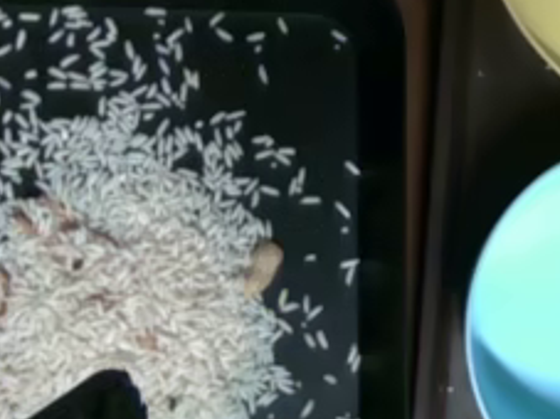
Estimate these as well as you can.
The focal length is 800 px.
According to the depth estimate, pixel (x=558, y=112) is 29 centimeters from the camera.
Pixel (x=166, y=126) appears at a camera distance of 29 centimeters.
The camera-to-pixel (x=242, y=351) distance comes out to 29 centimeters.
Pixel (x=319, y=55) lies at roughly 29 centimeters from the camera.
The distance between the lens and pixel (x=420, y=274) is 29 centimeters.
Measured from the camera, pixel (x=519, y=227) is 28 centimeters away.
